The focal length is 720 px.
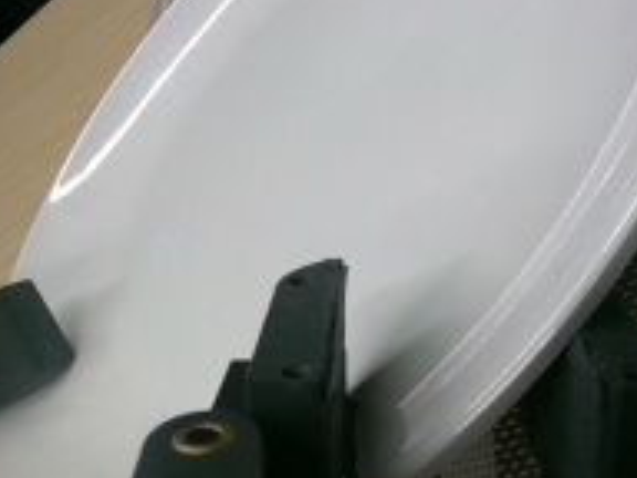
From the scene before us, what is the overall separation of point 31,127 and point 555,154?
35.5 centimetres

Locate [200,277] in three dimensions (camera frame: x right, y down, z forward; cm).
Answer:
(-3.0, 1.0, 19.1)

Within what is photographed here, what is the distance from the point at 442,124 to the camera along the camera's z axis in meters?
0.151

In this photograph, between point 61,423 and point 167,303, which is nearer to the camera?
point 61,423

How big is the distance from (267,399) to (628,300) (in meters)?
0.077

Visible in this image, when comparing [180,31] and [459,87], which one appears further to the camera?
[180,31]

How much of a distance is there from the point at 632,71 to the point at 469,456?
71 mm

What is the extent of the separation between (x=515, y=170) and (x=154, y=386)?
0.323 ft

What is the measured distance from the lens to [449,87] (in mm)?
155

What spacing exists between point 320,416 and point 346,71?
0.134m

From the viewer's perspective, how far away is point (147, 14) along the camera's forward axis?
36.4cm

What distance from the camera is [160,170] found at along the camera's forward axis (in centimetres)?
23.0

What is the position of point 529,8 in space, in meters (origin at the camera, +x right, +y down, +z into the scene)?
(0.041, -0.045, 0.140)

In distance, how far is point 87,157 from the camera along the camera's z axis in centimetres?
24.1

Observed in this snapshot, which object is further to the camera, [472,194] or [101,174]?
[101,174]

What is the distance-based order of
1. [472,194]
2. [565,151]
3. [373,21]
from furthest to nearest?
[373,21] → [472,194] → [565,151]

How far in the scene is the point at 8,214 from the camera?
36.1 centimetres

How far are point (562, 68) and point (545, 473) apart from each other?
0.068 metres

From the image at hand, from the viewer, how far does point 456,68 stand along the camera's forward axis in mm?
157

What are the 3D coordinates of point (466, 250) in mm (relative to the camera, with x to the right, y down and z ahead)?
(24, 2, 116)

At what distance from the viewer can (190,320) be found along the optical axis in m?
0.181

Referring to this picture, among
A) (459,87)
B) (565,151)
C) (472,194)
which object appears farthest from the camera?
(459,87)

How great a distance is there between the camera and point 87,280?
212mm
